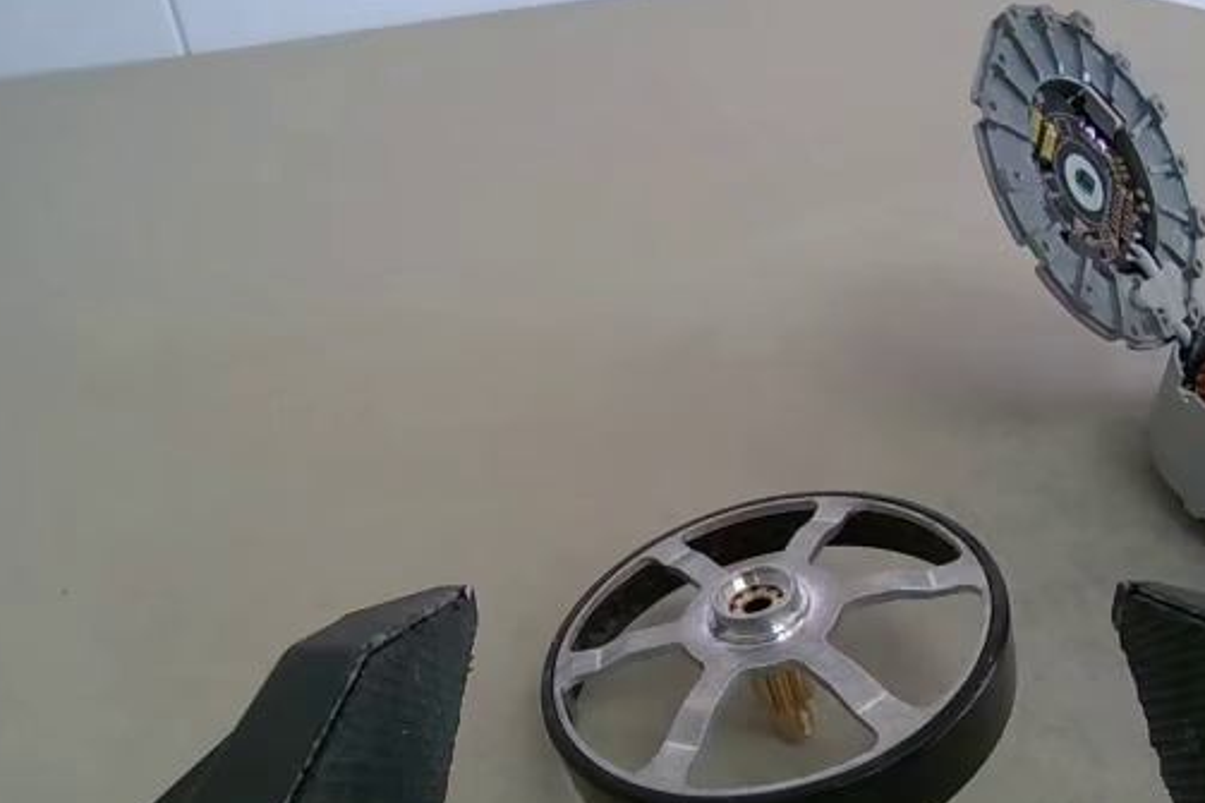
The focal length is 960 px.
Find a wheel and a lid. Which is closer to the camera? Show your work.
Wheel: pixel (763, 612), depth ≈ 16.6 cm
Lid: pixel (1086, 173), depth ≈ 23.2 cm
Comparison: 16.6 < 23.2
Closer: wheel
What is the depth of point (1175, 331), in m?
0.23
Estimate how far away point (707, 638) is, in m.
0.17
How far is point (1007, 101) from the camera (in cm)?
22.7
